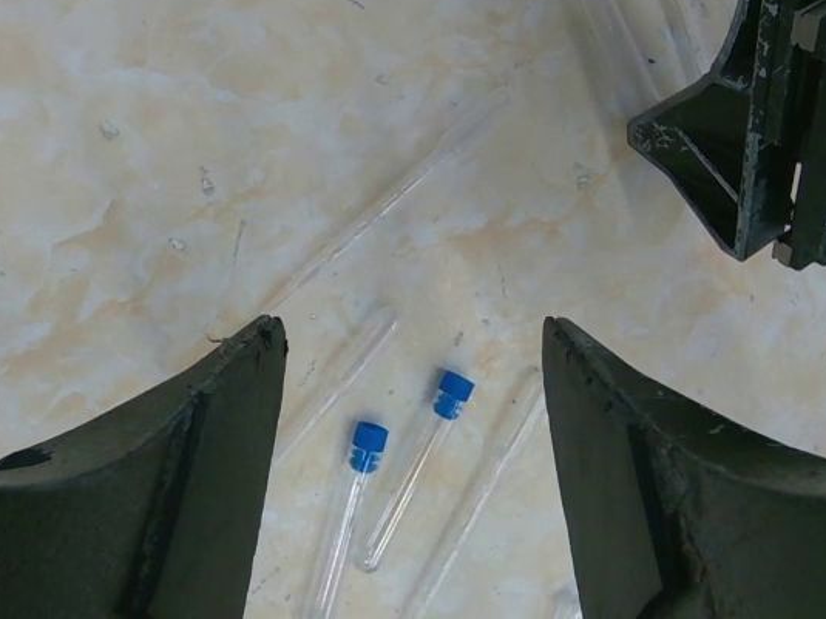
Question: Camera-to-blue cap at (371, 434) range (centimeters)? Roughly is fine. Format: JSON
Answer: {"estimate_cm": 26}

